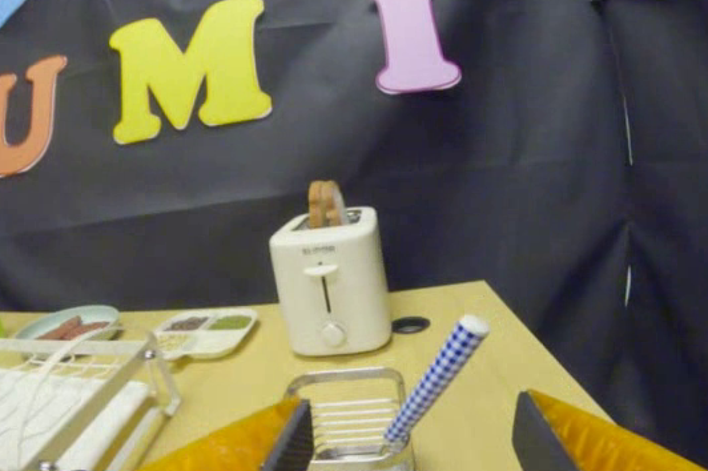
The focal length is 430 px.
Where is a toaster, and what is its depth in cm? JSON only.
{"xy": [330, 281], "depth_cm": 45.9}
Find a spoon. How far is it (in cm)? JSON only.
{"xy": [437, 377], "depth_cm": 19.0}
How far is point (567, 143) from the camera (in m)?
0.823
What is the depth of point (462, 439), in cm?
29.8
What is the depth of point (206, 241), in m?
0.756
